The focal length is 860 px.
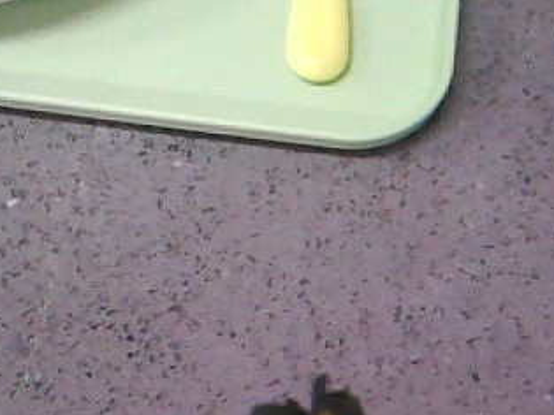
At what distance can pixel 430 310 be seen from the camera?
26.7 centimetres

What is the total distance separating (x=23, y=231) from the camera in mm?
283

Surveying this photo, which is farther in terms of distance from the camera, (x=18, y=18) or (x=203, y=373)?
(x=18, y=18)

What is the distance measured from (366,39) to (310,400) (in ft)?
0.433

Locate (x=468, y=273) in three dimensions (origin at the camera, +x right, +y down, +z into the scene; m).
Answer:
(0.061, 0.021, 0.272)

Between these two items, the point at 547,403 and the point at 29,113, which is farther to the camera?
the point at 29,113

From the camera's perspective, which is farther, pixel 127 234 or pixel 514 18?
pixel 514 18

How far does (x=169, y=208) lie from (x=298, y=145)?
0.049m

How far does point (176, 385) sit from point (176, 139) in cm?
8.6

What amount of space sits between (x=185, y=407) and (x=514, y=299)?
10.6 cm

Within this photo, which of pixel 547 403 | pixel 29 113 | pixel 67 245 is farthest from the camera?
pixel 29 113

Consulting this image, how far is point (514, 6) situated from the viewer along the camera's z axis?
31.9cm

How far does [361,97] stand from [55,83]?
0.107 metres

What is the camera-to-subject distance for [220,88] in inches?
11.98

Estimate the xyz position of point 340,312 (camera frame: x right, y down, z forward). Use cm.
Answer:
(2.0, 3.3, 26.8)

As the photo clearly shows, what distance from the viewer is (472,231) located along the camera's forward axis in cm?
27.9

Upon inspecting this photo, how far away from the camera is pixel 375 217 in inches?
11.10

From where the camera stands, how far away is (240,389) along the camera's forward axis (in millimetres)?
258

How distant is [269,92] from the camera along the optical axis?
30.3 centimetres

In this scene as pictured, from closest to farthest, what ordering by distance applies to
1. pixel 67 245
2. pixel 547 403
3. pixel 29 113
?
1. pixel 547 403
2. pixel 67 245
3. pixel 29 113

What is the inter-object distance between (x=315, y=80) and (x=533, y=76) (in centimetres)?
7.7

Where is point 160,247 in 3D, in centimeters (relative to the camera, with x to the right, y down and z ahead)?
(-3.7, 1.3, 27.9)

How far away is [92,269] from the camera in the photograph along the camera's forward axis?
0.276 m
